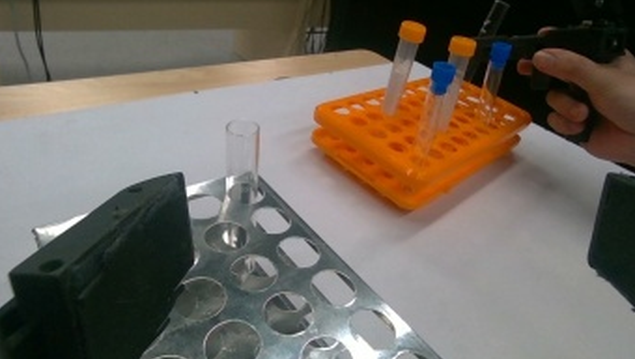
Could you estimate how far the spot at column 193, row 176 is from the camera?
The spot at column 193, row 176 sits about 32.8 cm away.

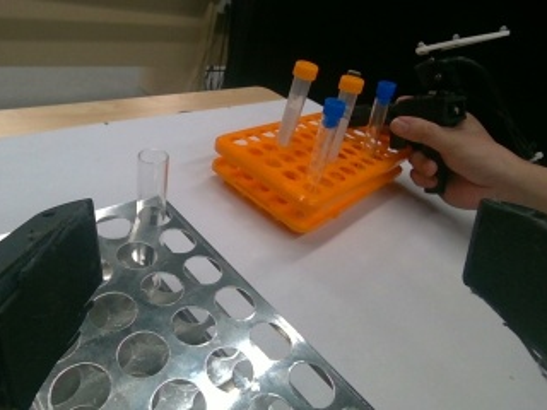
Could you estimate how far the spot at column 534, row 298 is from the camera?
The spot at column 534, row 298 sits about 7.9 cm away.

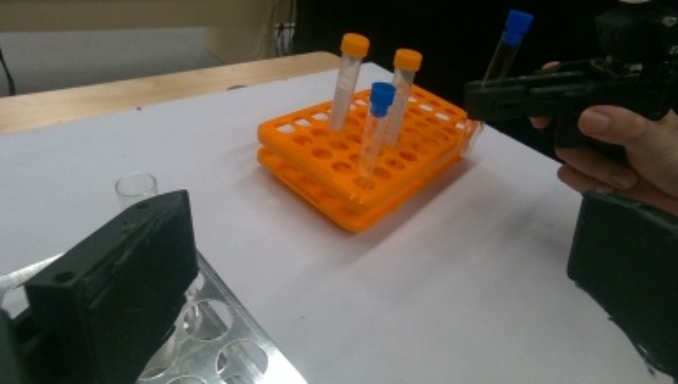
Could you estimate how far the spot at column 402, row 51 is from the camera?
The spot at column 402, row 51 sits about 30.2 cm away.

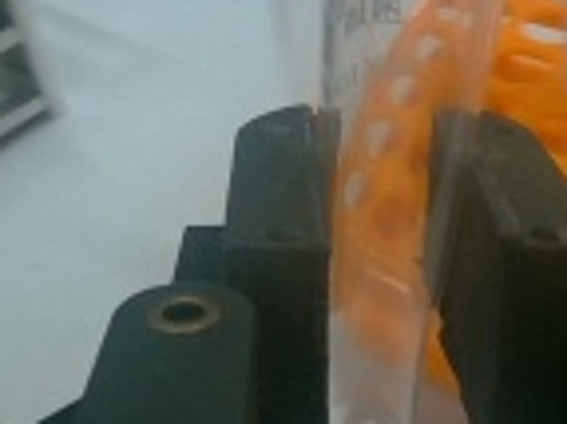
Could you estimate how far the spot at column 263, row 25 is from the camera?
The spot at column 263, row 25 sits about 36.3 cm away.

